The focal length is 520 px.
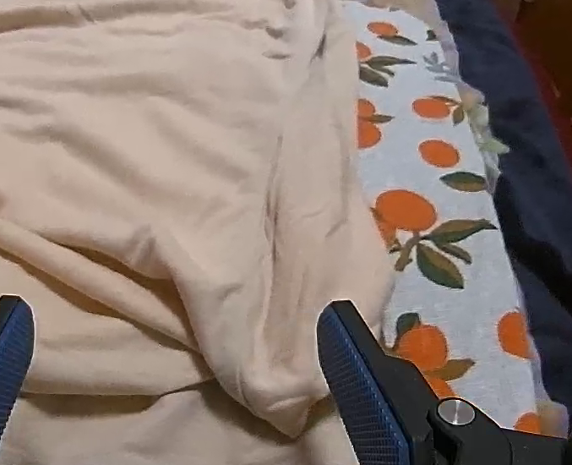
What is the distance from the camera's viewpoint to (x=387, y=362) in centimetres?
9.8

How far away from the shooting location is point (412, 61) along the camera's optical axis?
1.007 feet

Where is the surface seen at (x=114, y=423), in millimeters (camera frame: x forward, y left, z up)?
(146, 49, -59)

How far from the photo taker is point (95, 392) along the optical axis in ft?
0.48

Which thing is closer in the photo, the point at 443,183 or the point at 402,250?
the point at 402,250

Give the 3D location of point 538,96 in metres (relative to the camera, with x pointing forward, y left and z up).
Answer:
(0.814, -0.452, 0.216)

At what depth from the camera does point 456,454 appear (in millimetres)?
75

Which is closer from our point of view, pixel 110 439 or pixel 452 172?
pixel 110 439

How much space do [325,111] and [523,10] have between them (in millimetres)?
2045

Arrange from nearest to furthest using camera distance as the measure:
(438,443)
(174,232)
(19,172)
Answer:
(438,443) < (174,232) < (19,172)

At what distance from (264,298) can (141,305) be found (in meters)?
0.04

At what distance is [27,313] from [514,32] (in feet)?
3.78

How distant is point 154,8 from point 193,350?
257 mm

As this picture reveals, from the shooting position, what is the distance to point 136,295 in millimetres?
159

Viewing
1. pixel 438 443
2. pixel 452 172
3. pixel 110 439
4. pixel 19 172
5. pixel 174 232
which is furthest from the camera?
pixel 452 172

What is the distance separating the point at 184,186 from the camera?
212mm

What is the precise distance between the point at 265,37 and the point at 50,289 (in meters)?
0.20

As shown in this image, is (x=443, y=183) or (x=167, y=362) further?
(x=443, y=183)

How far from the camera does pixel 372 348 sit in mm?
101

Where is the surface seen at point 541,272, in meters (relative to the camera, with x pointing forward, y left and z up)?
(0.553, -0.299, -0.053)

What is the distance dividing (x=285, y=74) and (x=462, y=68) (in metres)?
0.70

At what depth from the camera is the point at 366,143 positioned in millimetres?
249

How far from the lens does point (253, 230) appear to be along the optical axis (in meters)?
0.19
